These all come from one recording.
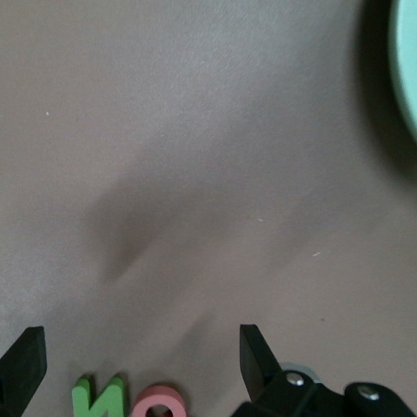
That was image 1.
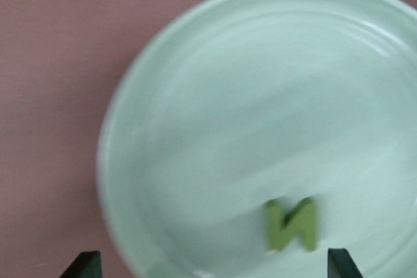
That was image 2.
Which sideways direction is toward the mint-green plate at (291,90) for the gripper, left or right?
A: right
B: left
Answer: A
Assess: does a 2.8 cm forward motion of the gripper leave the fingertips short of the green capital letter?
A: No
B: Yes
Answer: B
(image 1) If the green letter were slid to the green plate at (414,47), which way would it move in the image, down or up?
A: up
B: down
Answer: A
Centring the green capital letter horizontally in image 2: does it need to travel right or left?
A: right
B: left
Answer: B
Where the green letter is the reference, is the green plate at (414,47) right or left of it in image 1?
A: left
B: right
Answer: B
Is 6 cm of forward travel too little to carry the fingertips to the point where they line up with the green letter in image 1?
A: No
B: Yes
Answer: A
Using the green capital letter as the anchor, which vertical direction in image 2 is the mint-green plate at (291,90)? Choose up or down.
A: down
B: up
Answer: B
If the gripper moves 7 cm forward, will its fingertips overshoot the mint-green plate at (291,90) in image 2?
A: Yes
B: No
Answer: A
